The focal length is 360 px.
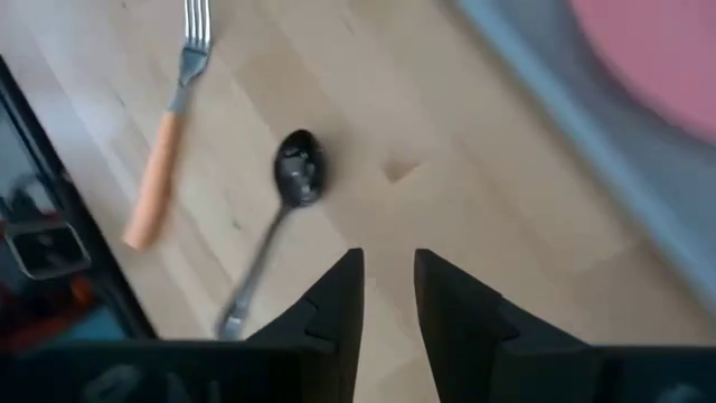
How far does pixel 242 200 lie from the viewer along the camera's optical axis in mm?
256

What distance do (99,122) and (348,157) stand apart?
23.0 centimetres

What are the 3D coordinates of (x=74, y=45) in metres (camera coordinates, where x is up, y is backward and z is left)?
(0.136, -0.312, 0.253)

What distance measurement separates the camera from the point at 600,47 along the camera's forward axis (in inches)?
6.53

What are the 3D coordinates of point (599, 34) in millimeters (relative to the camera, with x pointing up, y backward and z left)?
(77, -165, -111)

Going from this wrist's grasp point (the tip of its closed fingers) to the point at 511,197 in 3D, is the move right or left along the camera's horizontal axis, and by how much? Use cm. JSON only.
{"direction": "right", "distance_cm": 7.2}

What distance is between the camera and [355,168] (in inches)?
8.91

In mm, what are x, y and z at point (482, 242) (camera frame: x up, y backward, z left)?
(-24, -203, -69)

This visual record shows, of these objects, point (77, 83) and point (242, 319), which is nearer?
point (242, 319)

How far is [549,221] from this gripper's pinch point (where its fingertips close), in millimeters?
123

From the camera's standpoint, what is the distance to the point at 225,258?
0.863ft

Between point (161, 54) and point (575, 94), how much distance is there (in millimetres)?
286

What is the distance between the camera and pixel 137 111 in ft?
0.94

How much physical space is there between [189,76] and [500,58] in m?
0.21

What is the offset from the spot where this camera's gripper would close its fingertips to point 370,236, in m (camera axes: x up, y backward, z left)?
(-0.004, -0.116, 0.005)

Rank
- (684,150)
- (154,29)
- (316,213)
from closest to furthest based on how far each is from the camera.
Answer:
(684,150) < (316,213) < (154,29)

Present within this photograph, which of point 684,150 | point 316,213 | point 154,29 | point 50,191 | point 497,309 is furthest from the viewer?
point 50,191

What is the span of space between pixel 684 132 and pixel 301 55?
0.699 feet

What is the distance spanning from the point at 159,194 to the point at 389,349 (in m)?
0.21

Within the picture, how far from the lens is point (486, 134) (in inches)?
7.89

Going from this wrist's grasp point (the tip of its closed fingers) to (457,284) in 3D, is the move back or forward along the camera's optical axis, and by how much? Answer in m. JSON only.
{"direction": "back", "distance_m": 0.032}

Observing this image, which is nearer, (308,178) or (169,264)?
(308,178)

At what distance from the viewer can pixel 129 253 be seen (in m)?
0.30

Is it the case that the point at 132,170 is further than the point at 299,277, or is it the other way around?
the point at 132,170

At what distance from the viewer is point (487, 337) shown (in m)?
0.06

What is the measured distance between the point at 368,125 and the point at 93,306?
11.37 inches

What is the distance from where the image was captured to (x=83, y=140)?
30.9 cm
